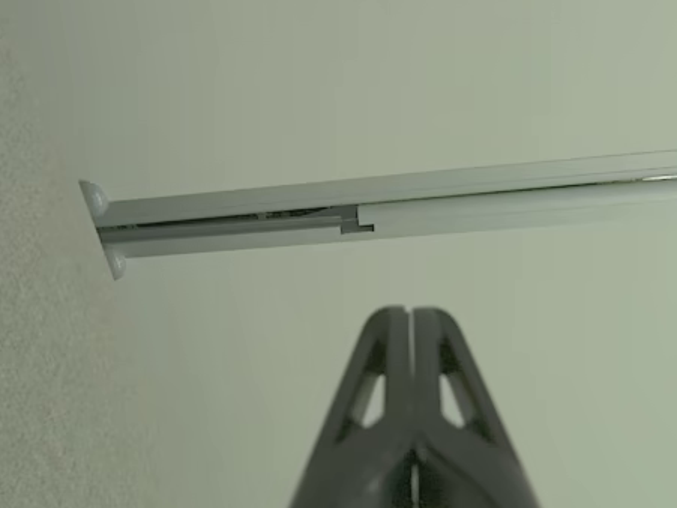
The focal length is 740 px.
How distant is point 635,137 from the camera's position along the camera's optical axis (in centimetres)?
72.6

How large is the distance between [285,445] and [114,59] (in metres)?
0.487

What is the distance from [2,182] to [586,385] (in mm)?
732

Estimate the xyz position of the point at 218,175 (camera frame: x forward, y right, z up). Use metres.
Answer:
(0.748, -0.116, 0.078)

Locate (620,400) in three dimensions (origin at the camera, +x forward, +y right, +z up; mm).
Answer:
(878, 355, -184)

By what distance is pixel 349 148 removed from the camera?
0.735 m

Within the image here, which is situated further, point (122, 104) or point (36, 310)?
point (122, 104)

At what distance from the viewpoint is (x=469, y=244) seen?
78.3 centimetres

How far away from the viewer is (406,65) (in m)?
0.693

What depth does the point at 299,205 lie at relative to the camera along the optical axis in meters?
0.765

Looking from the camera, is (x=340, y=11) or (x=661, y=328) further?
(x=661, y=328)

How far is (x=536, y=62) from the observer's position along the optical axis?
690 mm

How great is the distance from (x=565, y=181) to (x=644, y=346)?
0.246 meters

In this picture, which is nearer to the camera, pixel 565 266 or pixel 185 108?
pixel 185 108

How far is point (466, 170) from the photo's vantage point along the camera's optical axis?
74.5cm

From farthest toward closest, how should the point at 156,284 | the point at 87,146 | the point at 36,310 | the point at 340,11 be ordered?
the point at 156,284
the point at 87,146
the point at 340,11
the point at 36,310

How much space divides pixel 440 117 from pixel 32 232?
464mm

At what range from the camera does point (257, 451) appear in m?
0.920

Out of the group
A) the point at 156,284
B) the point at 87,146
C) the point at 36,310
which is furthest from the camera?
the point at 156,284

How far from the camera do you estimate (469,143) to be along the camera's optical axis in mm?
731

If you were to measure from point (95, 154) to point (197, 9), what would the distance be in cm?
17.5

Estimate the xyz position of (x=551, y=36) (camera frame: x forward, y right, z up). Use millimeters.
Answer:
(679, 203, 206)

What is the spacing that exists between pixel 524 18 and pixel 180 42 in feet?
1.035
